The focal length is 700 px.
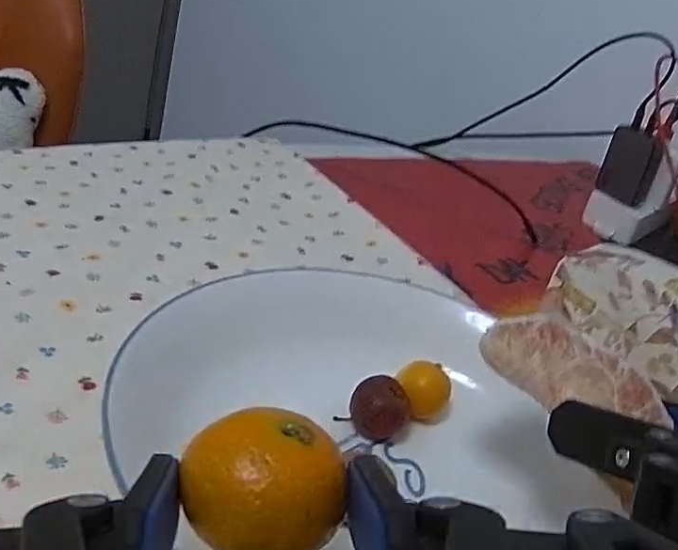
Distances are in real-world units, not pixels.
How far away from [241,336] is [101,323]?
0.235 ft

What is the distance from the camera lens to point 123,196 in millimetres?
428

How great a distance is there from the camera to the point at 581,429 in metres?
0.19

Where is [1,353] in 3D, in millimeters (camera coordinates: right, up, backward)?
(-142, -33, -271)

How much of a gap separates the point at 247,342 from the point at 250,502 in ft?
0.52

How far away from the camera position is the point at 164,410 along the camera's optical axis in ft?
0.78

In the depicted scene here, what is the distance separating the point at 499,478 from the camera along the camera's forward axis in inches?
10.74

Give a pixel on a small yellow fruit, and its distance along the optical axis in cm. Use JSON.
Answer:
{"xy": [427, 389], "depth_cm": 28.5}

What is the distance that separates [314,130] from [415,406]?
1093 mm

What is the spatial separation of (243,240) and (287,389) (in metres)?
0.15

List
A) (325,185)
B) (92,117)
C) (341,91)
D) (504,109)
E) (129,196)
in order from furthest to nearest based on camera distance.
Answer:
(92,117), (341,91), (504,109), (325,185), (129,196)

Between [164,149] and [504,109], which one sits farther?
[504,109]

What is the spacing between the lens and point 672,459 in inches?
6.32

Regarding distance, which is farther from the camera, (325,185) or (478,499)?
(325,185)

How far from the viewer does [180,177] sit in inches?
18.23

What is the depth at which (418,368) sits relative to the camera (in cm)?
29.0

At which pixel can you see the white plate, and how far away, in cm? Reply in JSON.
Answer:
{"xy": [179, 336], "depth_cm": 26.3}

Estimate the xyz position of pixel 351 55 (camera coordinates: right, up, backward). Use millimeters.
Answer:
(28, 393, -1217)

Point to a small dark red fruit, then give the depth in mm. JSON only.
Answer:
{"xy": [377, 407], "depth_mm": 269}

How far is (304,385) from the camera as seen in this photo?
290 mm
